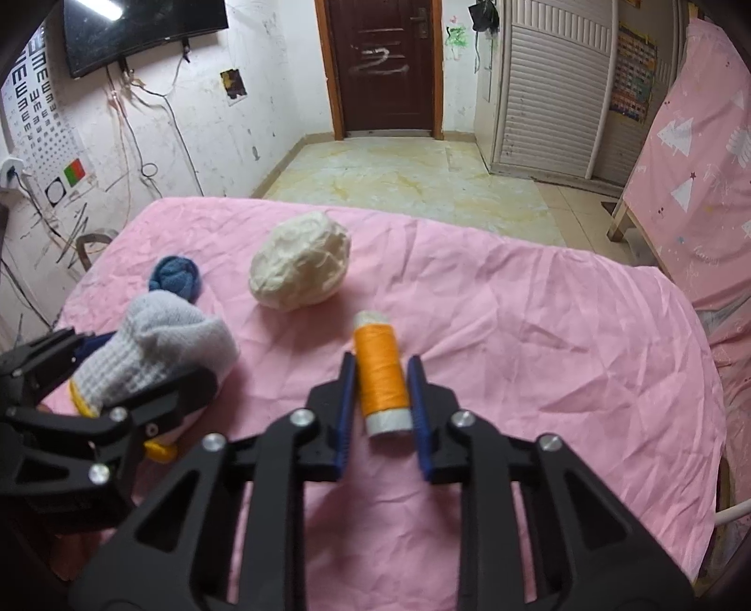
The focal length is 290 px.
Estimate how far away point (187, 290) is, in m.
0.153
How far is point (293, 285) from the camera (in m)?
0.127
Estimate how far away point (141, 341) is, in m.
0.088
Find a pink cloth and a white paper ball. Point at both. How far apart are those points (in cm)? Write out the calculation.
Pink cloth: pixel (577, 344), depth ≈ 11.9 cm
White paper ball: pixel (301, 263), depth ≈ 12.7 cm
Offset across the image ≈ 14.0 cm
Depth offset = 12.7 - 11.9 = 0.8 cm
Straight-line distance = √(offset across the image² + depth offset²) = √(14.0² + 0.8²) = 14.0 cm
